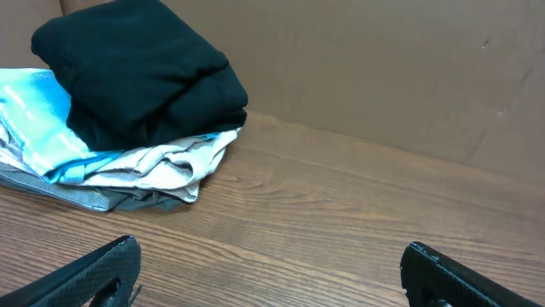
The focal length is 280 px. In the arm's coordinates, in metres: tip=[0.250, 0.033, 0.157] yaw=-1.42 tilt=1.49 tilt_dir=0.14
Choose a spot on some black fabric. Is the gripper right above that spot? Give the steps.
Black fabric: at (150, 82)
Spot straight below the gripper: below the picture
Error right in the picture ≈ -0.128 m
Error up in the picture ≈ 0.227 m
Picture right, in the arm's axes = (cos(yaw), sin(yaw)) = (cos(-1.42), sin(-1.42)) = (0.150, -0.989)
Picture up, in the arm's axes = (-sin(yaw), cos(yaw)) = (0.989, 0.150)
Move = error right × picture right + error up × picture up = -0.128 × (0.150, -0.989) + 0.227 × (0.989, 0.150) = (0.205, 0.161) m
Target = tip + move = (0.250, 0.033) + (0.205, 0.161) = (0.455, 0.194) m
Distance to move = √(0.205² + 0.161²) = 0.261 m
Lined up (within 0.02 m)? 0.261 ≥ 0.02, so no
